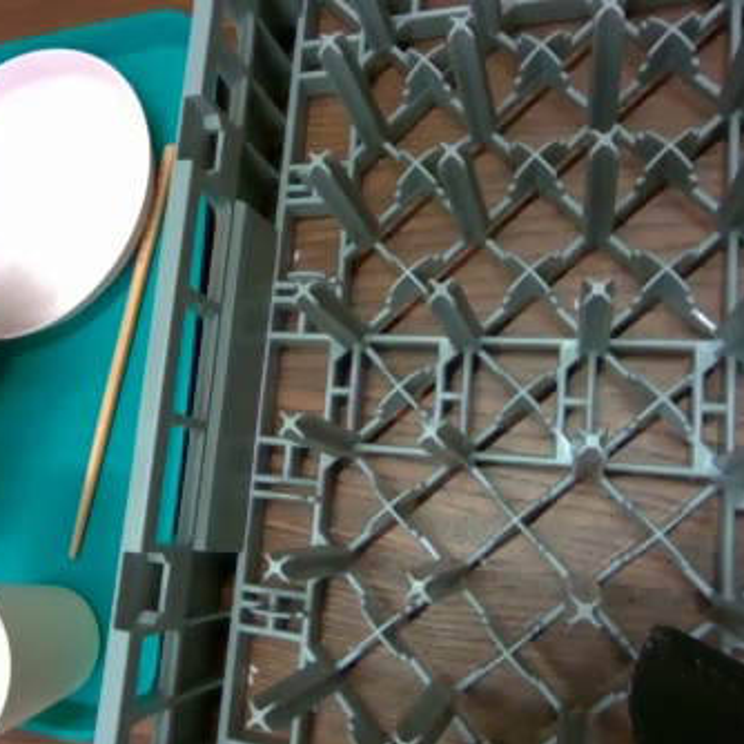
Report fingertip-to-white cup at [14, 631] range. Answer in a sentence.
Distance from the claw tips to the white cup at [14, 631] is estimated at 25.7 cm.
